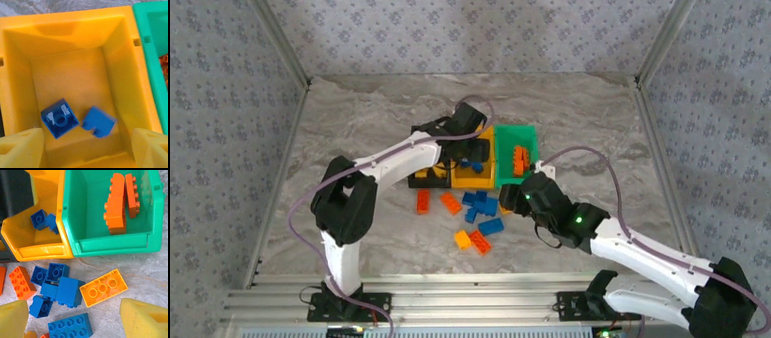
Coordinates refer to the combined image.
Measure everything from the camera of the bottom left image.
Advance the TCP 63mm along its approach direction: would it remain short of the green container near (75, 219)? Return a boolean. true
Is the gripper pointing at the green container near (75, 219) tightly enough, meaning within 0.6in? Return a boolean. false
